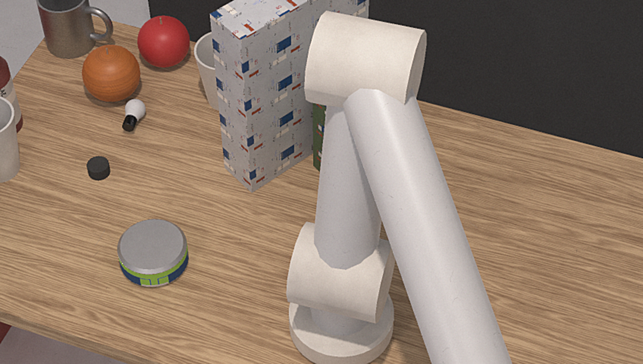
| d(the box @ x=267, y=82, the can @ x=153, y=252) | 0.25 m |
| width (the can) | 0.08 m |
